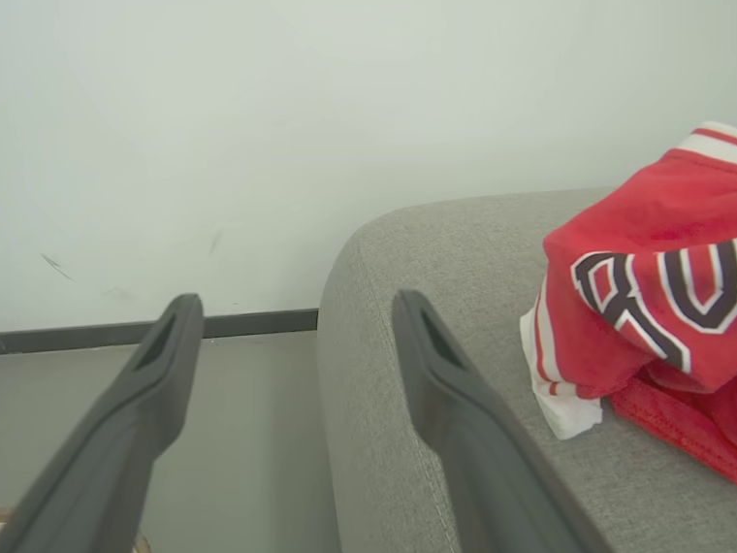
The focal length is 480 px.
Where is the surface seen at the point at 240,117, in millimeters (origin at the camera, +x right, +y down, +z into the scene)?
(-171, -212, 650)

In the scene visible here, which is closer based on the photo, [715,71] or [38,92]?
[38,92]

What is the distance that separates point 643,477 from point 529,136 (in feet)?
1.92

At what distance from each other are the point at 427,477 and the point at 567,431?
7.3 cm

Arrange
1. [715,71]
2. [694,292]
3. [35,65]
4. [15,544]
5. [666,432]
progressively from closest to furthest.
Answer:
[15,544] < [694,292] < [666,432] < [35,65] < [715,71]

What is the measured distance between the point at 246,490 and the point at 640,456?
1.614ft

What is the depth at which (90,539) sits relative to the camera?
0.176 ft

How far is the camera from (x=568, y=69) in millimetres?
694

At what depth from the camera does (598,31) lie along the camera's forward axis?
0.67 meters

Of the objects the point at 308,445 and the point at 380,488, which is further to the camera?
the point at 308,445

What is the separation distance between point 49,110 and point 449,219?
1.760 feet

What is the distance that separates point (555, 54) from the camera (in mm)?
679

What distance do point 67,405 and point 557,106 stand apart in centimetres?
83.5

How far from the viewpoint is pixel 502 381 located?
0.29 meters

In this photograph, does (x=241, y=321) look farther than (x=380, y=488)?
Yes

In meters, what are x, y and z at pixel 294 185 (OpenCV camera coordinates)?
(-0.107, -0.132, 0.713)

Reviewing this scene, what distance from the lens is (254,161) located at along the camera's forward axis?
685 millimetres

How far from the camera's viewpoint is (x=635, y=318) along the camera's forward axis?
0.656 feet

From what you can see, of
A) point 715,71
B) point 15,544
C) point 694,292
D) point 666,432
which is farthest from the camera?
point 715,71

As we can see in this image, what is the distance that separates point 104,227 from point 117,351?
0.23 m

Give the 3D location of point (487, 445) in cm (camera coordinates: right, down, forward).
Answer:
(1.8, 2.6, 7.7)

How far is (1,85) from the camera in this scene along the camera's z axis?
568 mm

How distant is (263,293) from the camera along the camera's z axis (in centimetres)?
80.1
